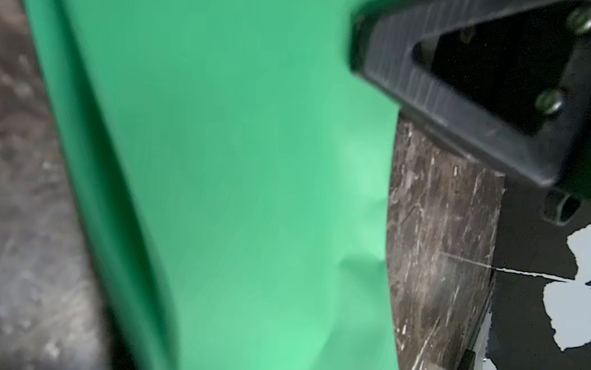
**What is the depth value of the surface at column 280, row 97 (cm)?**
Approximately 7.9 cm.

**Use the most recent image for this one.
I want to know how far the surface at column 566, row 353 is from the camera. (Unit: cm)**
Approximately 66.5 cm.

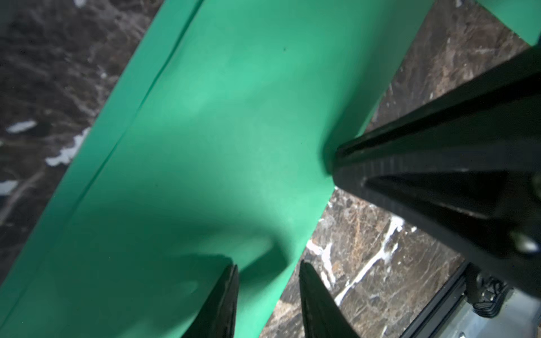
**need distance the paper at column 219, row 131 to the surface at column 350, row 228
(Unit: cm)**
Approximately 10.5 cm.

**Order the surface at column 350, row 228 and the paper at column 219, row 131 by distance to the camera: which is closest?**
The paper at column 219, row 131.

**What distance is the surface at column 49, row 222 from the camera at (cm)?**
Approximately 6.5 cm.

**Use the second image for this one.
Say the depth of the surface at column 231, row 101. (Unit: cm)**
Approximately 7.9 cm.

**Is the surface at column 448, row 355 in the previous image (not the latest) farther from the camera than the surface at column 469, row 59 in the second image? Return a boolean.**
True

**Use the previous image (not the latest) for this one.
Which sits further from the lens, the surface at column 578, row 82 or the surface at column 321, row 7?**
The surface at column 578, row 82.

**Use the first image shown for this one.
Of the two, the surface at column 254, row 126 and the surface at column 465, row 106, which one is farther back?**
The surface at column 465, row 106.

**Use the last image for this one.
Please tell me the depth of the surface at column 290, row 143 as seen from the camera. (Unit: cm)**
Approximately 9.3 cm.

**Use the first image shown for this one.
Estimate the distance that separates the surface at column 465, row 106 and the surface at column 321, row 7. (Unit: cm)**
Approximately 4.9 cm.

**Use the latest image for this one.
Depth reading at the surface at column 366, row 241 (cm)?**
Approximately 13.8 cm.

